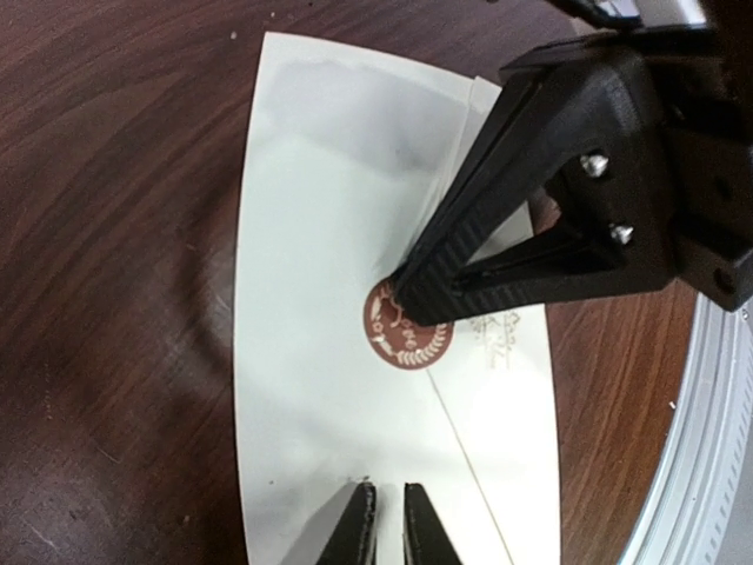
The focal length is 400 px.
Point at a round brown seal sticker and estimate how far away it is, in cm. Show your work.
Position in the image: (400, 330)
Edges: (365, 306), (440, 357)
Size in pixels = √((440 − 365)² + (357 − 306)²) = 91 px
Actual size ≈ 2.9 cm
Distance = focal length × actual size ÷ size in pixels = 400 × 2.9 ÷ 91 = 12.7 cm
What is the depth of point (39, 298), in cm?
8.0
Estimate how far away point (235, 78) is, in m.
0.118
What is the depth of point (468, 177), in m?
0.101
